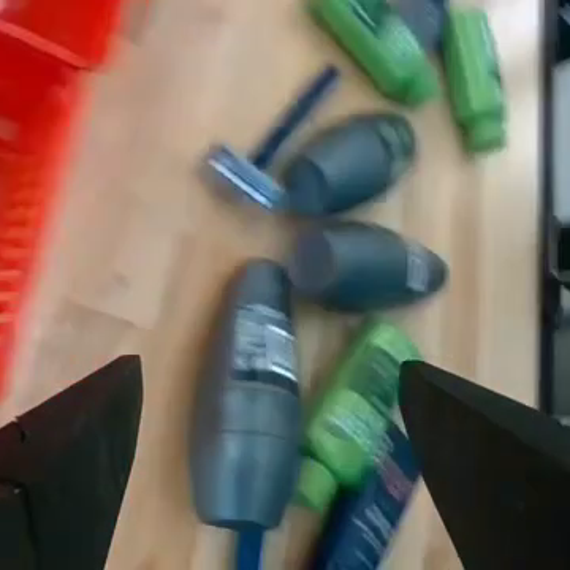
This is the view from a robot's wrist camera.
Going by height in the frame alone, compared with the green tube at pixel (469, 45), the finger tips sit lower.
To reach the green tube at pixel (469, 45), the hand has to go right.
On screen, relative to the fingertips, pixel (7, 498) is lower.
